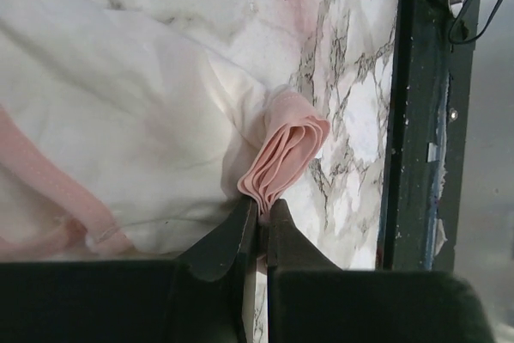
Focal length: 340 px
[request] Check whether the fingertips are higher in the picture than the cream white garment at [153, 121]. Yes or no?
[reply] no
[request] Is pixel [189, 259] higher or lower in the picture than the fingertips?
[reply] lower
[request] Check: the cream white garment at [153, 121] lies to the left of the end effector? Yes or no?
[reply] yes
